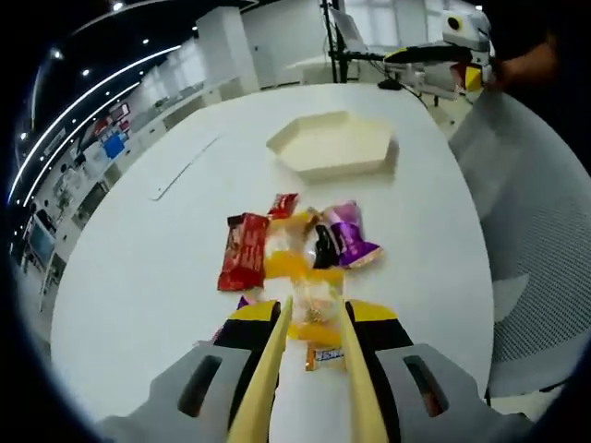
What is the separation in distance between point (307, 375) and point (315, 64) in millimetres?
2394

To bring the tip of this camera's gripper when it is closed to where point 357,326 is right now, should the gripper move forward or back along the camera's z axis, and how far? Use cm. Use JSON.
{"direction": "back", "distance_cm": 4.7}

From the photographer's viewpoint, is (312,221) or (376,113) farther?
(376,113)

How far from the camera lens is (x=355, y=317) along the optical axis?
8.5 centimetres

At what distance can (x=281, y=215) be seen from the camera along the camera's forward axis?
231mm

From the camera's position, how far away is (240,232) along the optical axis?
0.209m

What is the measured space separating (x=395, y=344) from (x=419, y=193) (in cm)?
22.1

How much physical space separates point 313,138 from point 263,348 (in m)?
0.355

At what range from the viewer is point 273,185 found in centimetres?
28.4

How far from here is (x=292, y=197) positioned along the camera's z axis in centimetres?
24.7

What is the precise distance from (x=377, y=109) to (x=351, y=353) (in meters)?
0.529

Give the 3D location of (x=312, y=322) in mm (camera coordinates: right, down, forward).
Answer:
(2, 80, 136)

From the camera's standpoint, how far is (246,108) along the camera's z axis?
0.628 metres

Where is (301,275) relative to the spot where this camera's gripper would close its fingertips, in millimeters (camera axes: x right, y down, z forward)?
(-6, 0, 45)

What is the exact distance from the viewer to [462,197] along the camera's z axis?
0.215 metres

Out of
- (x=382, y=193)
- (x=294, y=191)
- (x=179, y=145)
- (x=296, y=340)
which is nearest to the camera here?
(x=296, y=340)

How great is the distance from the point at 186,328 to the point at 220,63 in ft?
15.136

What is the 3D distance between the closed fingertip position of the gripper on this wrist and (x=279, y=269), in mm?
66

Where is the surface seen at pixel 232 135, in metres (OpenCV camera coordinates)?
(-0.210, -0.224, 0.461)

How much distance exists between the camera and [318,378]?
121 millimetres

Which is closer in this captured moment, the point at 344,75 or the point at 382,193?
the point at 382,193

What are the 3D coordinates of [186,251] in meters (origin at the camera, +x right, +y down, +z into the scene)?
(-0.172, 0.045, 0.228)

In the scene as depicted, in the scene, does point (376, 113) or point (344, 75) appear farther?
point (344, 75)

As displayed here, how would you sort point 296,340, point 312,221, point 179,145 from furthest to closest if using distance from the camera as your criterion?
point 179,145
point 312,221
point 296,340

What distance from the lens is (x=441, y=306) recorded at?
0.140 metres

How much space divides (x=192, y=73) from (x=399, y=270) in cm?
570.0

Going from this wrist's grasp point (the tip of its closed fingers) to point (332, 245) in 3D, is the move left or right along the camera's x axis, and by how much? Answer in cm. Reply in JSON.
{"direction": "right", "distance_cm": 2.4}
